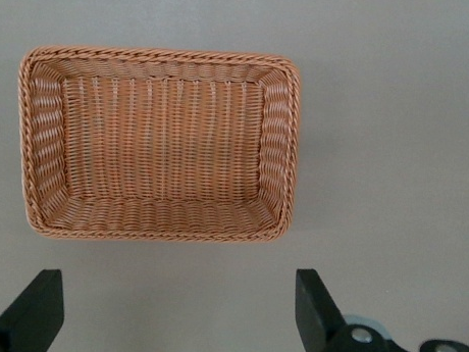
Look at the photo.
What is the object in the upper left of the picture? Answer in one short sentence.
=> It is a rectangular woven basket.
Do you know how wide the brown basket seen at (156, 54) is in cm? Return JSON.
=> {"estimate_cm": 24.1}
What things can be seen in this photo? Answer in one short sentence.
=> An empty brown woven basket on a plain grey surface and the two dark fingers of a gripper are in view.
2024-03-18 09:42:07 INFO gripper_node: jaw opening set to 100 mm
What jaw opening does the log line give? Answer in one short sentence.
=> The log line gives a jaw opening of 100 mm.
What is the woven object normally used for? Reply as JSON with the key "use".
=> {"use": "holding or storing items"}
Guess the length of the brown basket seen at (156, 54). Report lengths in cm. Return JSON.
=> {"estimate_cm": 34.0}
